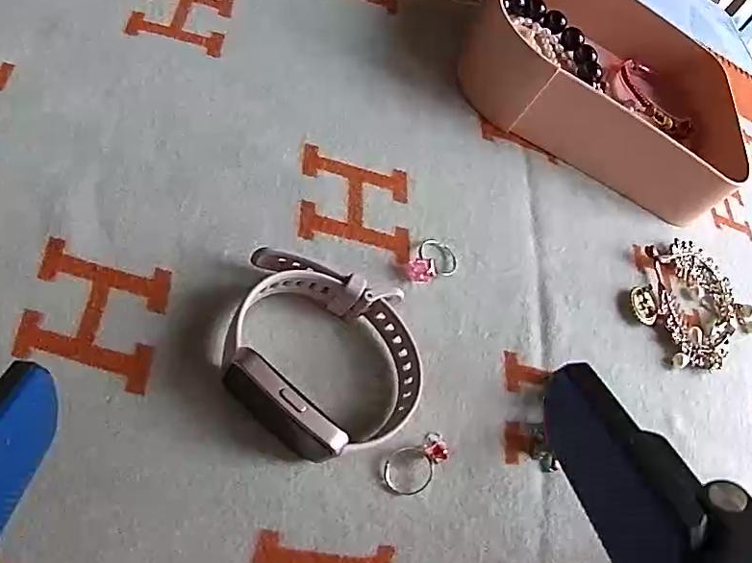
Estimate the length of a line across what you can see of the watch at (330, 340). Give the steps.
Actual size ≈ 6.0 cm
Endpoints: (294, 451), (353, 275)
Size in the image = √((353 - 294)² + (451 - 275)²) = 186 px
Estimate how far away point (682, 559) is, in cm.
5.6
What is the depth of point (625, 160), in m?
0.260
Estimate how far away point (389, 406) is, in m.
0.190
